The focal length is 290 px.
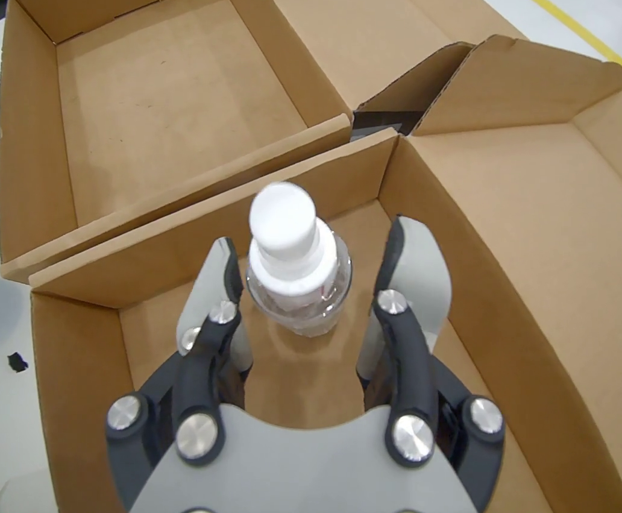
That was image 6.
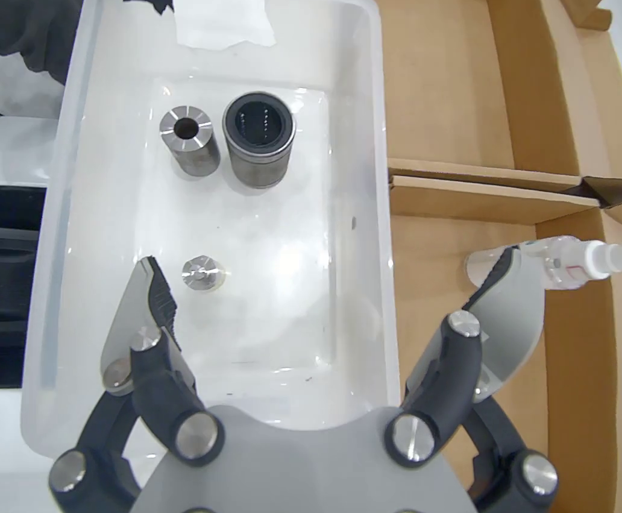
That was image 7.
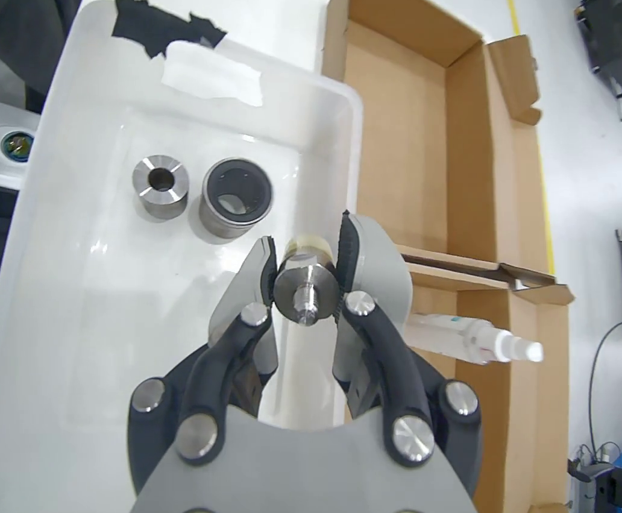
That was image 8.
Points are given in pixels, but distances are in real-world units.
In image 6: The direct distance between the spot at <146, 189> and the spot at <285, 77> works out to 5.9 inches.
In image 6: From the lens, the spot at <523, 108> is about 7.1 inches away.
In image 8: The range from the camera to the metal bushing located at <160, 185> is 8.7 inches.
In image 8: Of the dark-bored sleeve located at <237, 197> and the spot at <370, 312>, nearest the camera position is the spot at <370, 312>.
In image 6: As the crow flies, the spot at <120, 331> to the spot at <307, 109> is 8.3 inches.
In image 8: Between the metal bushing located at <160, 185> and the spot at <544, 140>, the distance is 94.0 inches.
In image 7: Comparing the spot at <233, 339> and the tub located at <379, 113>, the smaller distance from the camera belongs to the tub located at <379, 113>.
